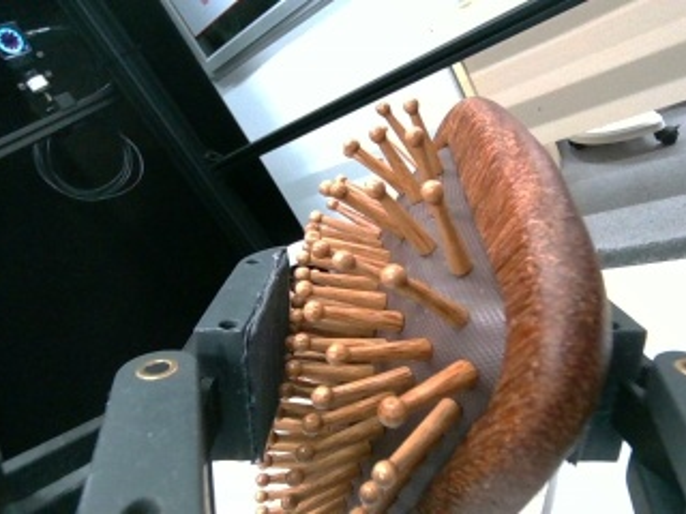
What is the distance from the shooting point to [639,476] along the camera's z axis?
7.3cm

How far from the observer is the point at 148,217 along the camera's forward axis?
55.28 inches

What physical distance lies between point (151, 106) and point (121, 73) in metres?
0.109

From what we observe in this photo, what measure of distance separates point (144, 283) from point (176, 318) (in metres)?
0.145

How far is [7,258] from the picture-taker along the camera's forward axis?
1.171m

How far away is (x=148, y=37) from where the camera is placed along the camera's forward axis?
127.6cm

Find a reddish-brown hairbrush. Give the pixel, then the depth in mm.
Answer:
[537, 290], 68 mm

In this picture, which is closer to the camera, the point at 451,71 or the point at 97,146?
the point at 451,71

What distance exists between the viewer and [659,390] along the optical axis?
7.0cm

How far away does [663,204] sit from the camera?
4.104ft

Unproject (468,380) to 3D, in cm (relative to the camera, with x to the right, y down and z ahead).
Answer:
(2.2, 2.1, 8.0)

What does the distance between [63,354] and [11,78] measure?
712 mm

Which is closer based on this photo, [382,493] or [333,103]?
[382,493]

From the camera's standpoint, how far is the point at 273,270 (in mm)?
104

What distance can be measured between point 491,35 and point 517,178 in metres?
0.885

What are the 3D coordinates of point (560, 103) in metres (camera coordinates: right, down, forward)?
(0.549, -0.386, 1.150)

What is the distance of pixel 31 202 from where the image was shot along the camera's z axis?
121.9cm
